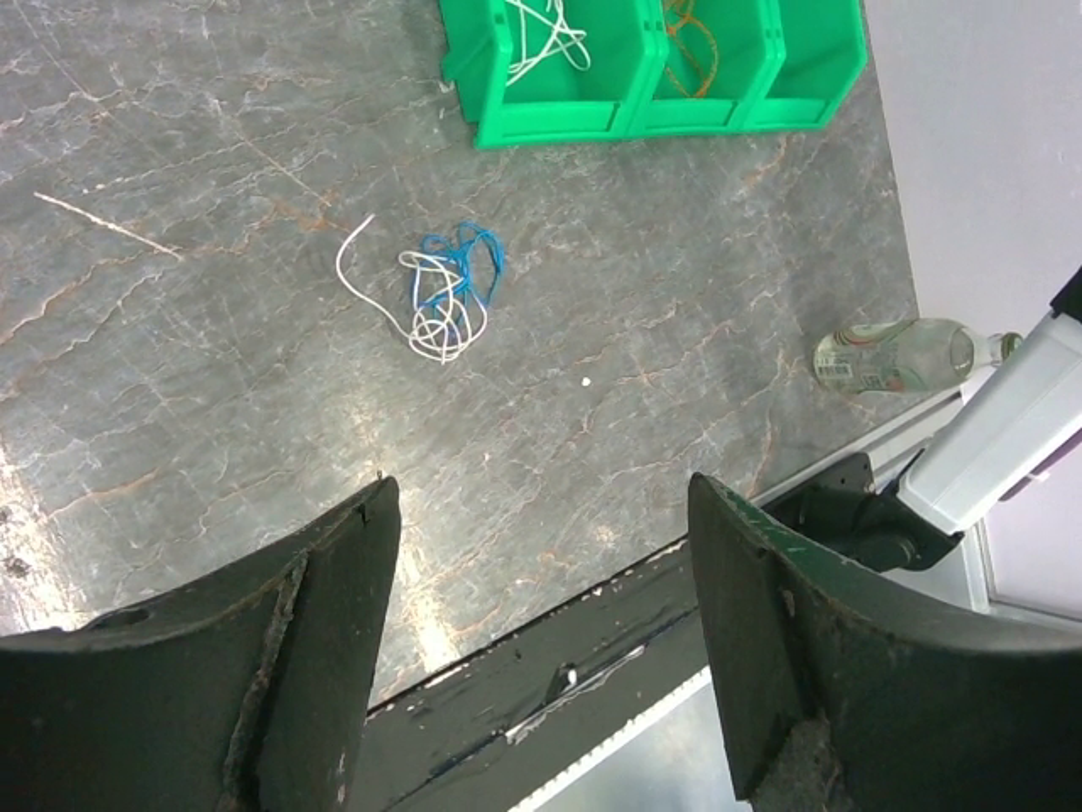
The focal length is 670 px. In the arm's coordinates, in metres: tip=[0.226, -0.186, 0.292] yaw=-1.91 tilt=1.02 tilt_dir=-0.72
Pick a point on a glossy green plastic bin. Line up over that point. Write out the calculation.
Glossy green plastic bin: pixel (513, 119)
Where the gripper would land: (297, 461)
Gap right in the image ≈ 0.118 m
Gap up in the image ≈ 0.216 m
Image right, in the arm's axes = (cos(yaw), sin(yaw)) = (cos(-1.91), sin(-1.91)) = (-0.333, -0.943)
Image up, in the arm's axes = (-sin(yaw), cos(yaw)) = (0.943, -0.333)
Move = gap right * image right + gap up * image up = 0.118 * (-0.333, -0.943) + 0.216 * (0.943, -0.333) = (0.164, -0.183) m
New position = tip + move = (0.226, -0.186) + (0.164, -0.183) = (0.390, -0.369) m
Distance to move = sqrt(0.164^2 + (-0.183)^2) = 0.246 m
Lined up already (within 0.02 m)? 0.246 >= 0.02, so no
